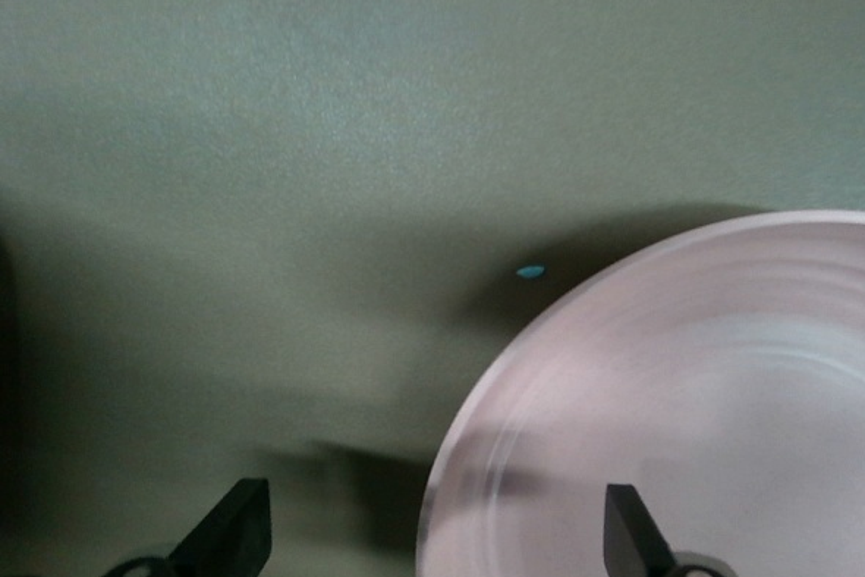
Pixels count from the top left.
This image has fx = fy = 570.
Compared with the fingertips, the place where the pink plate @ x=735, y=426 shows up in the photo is higher.
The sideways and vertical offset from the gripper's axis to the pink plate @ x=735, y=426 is 89 mm to the right and 24 mm up.
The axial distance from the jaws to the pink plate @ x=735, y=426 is 8 mm.
